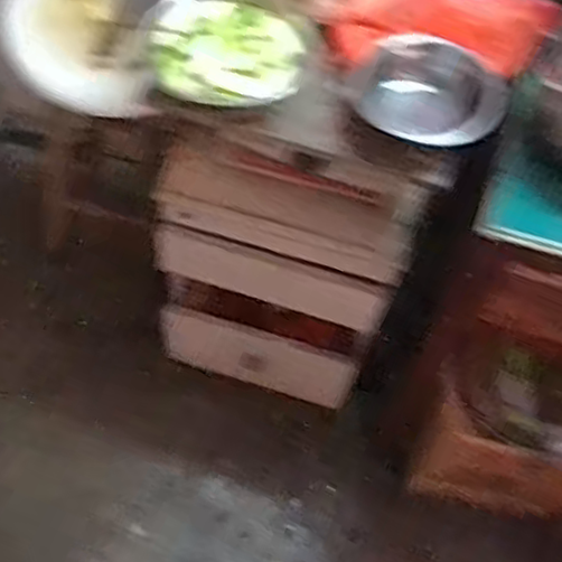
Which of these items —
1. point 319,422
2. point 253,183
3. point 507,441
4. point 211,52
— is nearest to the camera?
point 211,52

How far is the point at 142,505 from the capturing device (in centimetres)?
152.7

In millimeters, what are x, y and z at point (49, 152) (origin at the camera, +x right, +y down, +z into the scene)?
(-549, -302, 1684)

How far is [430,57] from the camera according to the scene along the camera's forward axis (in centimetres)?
101.7

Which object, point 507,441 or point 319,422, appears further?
point 319,422

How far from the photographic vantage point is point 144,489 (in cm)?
154.7

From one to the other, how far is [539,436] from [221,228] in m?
0.716

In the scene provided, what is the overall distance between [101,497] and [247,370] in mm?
444

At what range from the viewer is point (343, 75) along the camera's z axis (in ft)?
3.435

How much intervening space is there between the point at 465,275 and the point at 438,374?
208mm

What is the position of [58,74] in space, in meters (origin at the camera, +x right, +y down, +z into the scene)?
(-0.394, -0.362, 1.271)

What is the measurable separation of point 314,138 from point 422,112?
0.157 meters

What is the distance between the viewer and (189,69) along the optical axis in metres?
1.012

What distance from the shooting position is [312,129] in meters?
1.075

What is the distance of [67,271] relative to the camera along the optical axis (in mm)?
1733

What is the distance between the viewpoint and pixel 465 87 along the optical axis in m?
1.006

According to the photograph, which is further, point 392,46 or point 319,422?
point 319,422

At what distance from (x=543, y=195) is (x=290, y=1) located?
0.468 meters

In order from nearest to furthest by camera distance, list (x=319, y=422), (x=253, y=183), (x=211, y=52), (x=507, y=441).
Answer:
(x=211, y=52)
(x=253, y=183)
(x=507, y=441)
(x=319, y=422)

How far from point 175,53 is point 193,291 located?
2.022 ft

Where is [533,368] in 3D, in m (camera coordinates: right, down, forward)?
(0.477, 0.172, 1.423)

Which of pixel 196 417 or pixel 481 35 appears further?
pixel 196 417

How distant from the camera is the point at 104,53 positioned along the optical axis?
1.195 metres
